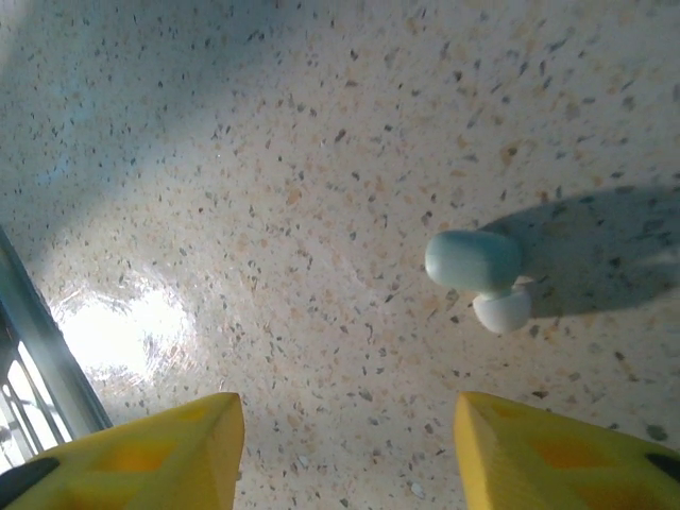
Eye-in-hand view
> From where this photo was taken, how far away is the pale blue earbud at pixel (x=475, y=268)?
It's 0.096 m away.
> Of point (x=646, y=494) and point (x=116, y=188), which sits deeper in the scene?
Point (x=116, y=188) is more distant.
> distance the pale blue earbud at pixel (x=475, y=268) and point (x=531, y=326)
Just about 0.020 m.
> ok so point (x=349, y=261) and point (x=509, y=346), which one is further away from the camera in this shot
It would be point (x=349, y=261).
